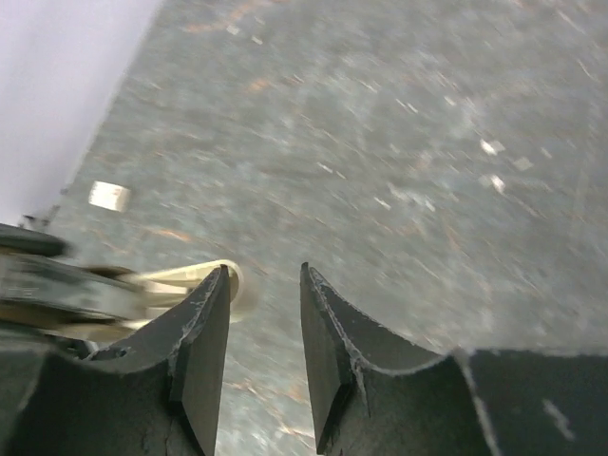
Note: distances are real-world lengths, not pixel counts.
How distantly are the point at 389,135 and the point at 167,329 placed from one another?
0.260m

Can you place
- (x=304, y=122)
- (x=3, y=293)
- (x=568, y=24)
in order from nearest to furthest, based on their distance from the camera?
(x=3, y=293) < (x=568, y=24) < (x=304, y=122)

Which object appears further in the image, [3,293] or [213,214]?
[213,214]

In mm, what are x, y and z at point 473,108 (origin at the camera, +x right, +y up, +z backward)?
(113, 80, -284)

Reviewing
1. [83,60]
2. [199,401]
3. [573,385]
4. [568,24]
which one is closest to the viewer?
[573,385]

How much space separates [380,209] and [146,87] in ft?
1.244

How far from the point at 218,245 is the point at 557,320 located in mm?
263

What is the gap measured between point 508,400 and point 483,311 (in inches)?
9.37

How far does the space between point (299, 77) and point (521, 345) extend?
275 millimetres

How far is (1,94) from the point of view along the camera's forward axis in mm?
532

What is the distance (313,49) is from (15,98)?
0.451 meters

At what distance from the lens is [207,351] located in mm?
92

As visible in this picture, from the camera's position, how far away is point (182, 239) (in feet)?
1.337

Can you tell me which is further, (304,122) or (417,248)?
(304,122)

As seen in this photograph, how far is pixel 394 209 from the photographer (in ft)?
0.970

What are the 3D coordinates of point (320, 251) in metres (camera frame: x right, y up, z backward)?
(0.012, -0.018, -0.319)

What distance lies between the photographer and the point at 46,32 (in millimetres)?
538

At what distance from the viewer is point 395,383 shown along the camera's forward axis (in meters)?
0.044

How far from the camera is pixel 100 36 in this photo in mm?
588

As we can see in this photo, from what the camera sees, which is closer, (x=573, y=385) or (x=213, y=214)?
(x=573, y=385)

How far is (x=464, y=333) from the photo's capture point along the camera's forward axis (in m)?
0.253

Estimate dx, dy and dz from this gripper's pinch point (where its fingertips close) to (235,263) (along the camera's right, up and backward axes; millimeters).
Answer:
(-47, -14, -213)

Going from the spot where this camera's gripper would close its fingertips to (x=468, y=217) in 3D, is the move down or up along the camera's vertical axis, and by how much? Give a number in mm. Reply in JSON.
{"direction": "up", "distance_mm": 24}

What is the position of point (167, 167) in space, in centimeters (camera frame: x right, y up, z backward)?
(-15.4, 6.8, -45.2)

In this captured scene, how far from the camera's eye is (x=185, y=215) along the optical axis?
0.416 m

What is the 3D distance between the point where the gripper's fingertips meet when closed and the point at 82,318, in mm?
73

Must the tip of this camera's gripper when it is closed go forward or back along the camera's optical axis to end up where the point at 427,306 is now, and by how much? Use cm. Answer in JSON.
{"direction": "forward", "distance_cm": 11.9}
